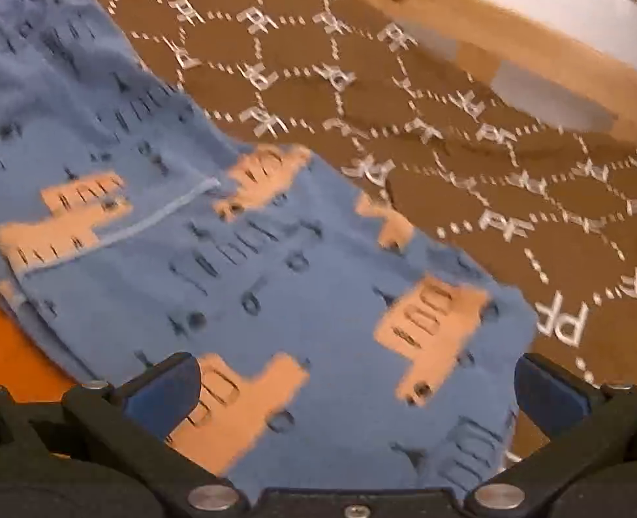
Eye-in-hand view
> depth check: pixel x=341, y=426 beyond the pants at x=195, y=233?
no
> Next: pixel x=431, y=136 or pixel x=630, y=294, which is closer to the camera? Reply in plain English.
Pixel x=630, y=294.
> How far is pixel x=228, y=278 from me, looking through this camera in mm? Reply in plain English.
Depth: 228 millimetres.
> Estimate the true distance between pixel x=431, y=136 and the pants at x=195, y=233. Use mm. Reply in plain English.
That's roughly 248 millimetres.
